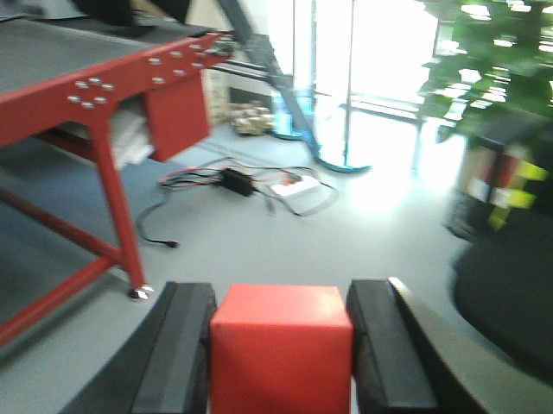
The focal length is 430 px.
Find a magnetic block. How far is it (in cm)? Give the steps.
Location: (282, 349)
Endpoints: (211, 348), (352, 348)
Size in the image = 352 - 211 = 141 px
True size ~ 3.0 cm
Distance = focal length * true size / size in the image = 430 * 3.0 / 141 = 9.1 cm
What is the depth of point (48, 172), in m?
2.221
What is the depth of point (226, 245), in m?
1.710
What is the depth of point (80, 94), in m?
1.056
